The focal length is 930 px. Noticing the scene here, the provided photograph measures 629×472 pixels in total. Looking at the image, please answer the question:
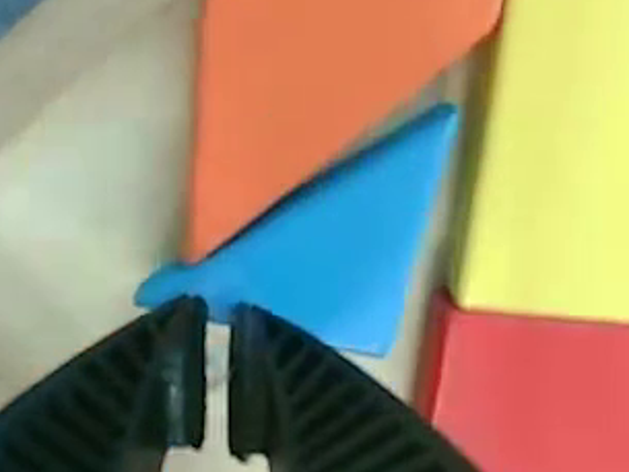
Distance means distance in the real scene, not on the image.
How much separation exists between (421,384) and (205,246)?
0.042m

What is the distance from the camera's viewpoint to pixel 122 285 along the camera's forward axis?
0.452 ft

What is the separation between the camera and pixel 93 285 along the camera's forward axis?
137mm

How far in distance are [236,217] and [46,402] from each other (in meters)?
0.041

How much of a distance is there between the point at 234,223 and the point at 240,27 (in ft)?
0.092

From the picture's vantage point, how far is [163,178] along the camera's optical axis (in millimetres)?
132

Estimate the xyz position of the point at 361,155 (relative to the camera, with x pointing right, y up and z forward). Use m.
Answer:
(0.007, 0.011, 0.134)

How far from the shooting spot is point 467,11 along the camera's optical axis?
0.405 ft

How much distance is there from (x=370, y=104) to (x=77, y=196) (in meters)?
0.043

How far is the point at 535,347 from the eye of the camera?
145 mm

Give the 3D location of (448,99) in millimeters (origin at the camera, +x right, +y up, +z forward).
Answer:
(19, 19, 133)

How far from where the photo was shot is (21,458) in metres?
0.095

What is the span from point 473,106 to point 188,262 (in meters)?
0.046

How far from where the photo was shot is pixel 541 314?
14.2cm

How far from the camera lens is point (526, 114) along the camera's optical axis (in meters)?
0.130

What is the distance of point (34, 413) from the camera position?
0.100m

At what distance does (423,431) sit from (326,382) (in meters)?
0.013

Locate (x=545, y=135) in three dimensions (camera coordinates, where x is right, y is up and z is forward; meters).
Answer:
(0.032, 0.014, 0.132)
